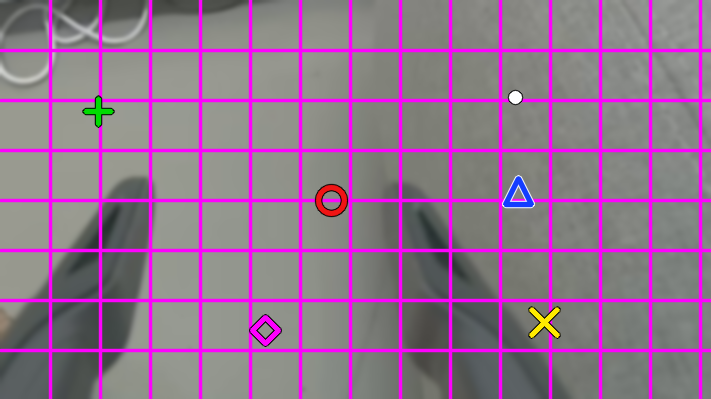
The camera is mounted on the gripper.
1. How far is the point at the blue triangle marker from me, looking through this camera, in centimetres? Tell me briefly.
About 18.4 centimeters.
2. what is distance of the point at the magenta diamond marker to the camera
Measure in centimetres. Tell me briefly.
46.5 centimeters, roughly.
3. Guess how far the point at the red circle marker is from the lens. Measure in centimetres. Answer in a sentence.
The depth is 54.0 centimeters.
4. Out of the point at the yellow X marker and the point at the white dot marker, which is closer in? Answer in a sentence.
That's the point at the yellow X marker.
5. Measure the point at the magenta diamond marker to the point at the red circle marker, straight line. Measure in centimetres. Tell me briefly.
Straight line: 13.7 centimeters.
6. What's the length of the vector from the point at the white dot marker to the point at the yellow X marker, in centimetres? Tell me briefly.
Straight line: 7.1 centimeters.
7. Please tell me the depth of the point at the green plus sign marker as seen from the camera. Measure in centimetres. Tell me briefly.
Roughly 60.6 centimeters from the viewpoint.
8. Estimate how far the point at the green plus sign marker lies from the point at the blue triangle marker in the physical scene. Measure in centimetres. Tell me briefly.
Around 54.5 centimeters, point to point.
